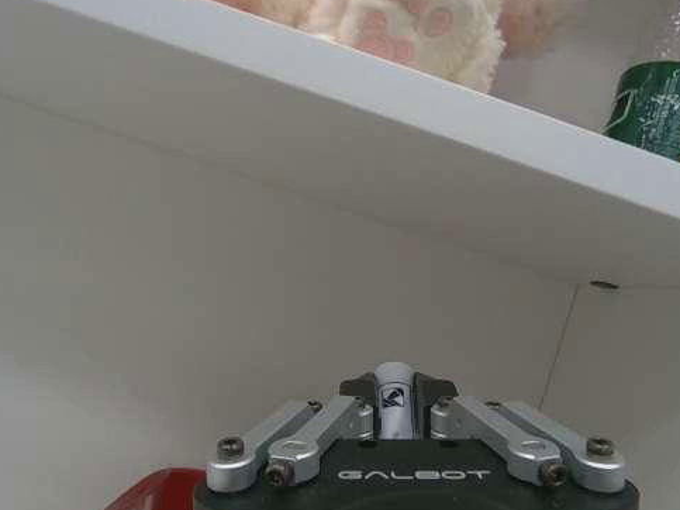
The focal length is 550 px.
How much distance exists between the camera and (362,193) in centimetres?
32.0

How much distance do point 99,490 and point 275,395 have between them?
0.474 feet

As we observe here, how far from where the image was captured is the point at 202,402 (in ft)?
1.334

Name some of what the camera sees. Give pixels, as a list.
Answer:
- slim dark pen (394, 397)

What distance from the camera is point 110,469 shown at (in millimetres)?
405

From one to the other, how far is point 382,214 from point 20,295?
268 millimetres

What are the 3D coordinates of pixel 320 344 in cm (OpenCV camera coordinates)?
(-1.4, 6.6, 40.8)

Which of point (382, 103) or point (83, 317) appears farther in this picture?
point (83, 317)

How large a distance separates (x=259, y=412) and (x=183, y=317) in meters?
0.089

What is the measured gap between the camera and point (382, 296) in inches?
16.08

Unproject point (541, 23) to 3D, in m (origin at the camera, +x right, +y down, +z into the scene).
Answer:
(0.107, -0.123, 0.290)

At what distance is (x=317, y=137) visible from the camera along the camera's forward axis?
0.228 m

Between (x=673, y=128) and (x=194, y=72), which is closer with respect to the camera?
(x=194, y=72)

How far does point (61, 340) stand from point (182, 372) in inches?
3.55

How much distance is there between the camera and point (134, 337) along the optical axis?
1.338 ft

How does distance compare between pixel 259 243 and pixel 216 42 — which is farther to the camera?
pixel 259 243

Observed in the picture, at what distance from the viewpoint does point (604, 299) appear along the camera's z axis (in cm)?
36.6

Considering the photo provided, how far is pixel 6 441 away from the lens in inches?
15.98
